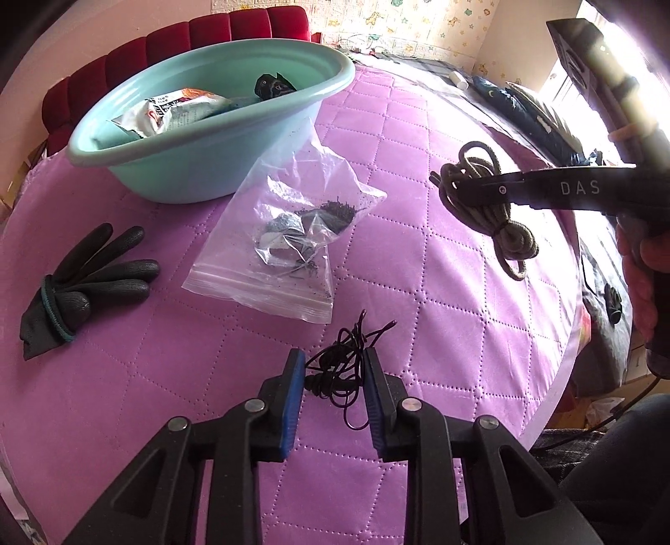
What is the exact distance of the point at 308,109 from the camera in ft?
0.487

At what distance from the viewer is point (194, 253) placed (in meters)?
0.177

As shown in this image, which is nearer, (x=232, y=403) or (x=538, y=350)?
(x=232, y=403)

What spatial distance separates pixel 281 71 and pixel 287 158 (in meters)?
0.189

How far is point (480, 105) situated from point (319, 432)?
160.7cm

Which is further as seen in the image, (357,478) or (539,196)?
(357,478)

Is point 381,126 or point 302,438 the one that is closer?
point 302,438

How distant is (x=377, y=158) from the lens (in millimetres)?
235

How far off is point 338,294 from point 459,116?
376mm

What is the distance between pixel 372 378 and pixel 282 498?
0.347 feet

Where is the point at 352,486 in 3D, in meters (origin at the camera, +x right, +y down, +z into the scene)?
(0.014, 0.121, 0.126)

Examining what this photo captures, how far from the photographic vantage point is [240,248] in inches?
6.17

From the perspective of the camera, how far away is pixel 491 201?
5.24 inches

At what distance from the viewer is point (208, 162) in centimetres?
13.8

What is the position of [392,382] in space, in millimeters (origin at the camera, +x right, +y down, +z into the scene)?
(24, 35, 92)

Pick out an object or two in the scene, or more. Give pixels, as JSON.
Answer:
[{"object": "tangled black cord", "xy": [337, 372]}]

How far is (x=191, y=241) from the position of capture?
0.591 ft

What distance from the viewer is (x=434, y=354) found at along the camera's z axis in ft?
0.542
